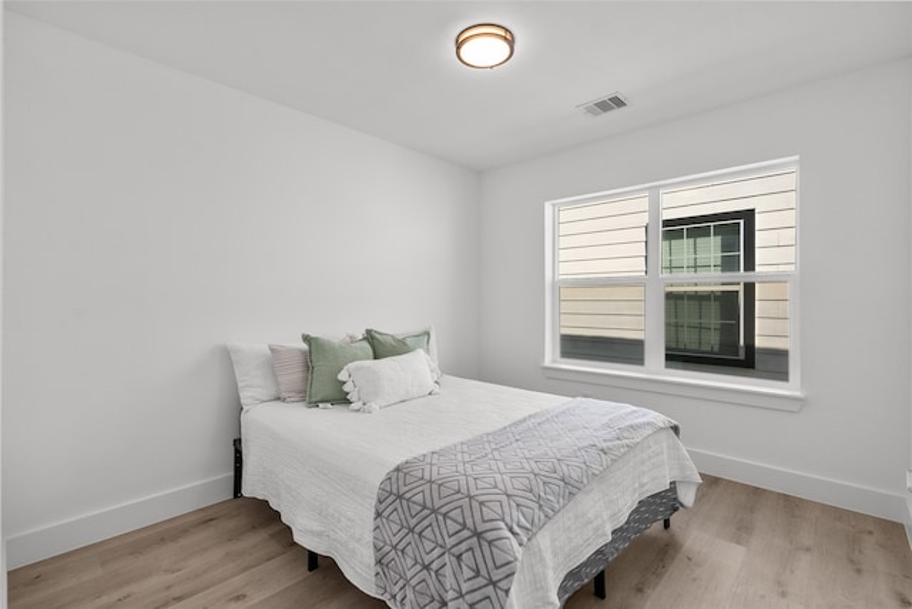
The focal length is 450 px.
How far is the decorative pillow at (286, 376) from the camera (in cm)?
271.5
